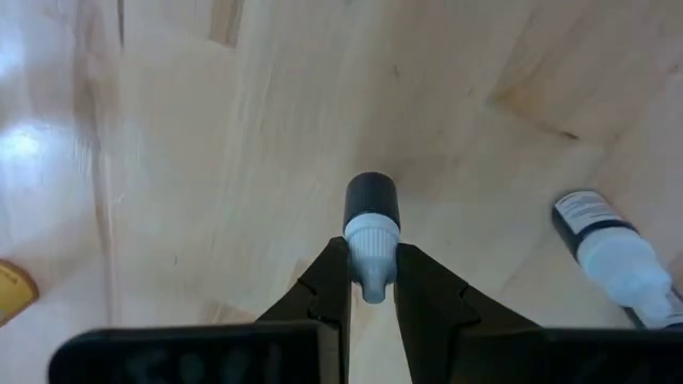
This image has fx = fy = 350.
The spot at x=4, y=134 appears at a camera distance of 16.0 cm.
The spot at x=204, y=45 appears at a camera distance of 12.3 cm.
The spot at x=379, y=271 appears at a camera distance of 9.4 cm.
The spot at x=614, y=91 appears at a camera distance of 10.6 cm.
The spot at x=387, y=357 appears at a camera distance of 17.9 cm.
